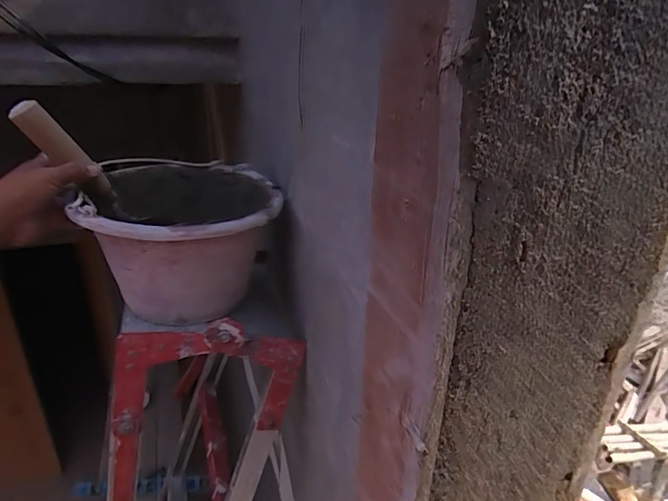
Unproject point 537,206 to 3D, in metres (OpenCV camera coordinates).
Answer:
(0.099, -0.021, 0.205)

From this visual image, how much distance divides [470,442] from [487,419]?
19mm

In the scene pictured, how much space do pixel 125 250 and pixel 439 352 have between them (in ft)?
1.23

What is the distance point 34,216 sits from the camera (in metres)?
0.44

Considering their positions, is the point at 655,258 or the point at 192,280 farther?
the point at 192,280

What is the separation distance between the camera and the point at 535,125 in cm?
18.8

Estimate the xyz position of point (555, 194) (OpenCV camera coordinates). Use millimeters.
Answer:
(108, -27, 206)

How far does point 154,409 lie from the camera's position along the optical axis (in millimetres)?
1976

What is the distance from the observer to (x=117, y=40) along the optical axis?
0.72m

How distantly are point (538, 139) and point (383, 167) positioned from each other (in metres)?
0.10

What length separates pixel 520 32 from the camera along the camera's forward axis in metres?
0.17

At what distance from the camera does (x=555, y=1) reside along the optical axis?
169mm

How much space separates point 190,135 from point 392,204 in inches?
29.52

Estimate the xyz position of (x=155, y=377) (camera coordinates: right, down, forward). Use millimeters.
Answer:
(-859, 610, 2037)

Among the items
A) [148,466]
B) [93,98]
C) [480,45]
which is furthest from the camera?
[148,466]

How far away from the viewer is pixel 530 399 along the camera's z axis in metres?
0.27

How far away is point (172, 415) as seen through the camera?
195.5 cm

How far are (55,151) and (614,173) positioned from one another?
19.95 inches

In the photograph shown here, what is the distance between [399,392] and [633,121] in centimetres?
20.2

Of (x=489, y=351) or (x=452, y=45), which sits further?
(x=489, y=351)

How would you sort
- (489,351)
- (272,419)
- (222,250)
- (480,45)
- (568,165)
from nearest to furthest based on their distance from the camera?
(480,45) < (568,165) < (489,351) < (222,250) < (272,419)

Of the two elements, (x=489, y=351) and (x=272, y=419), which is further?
(x=272, y=419)

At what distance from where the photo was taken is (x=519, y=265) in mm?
217
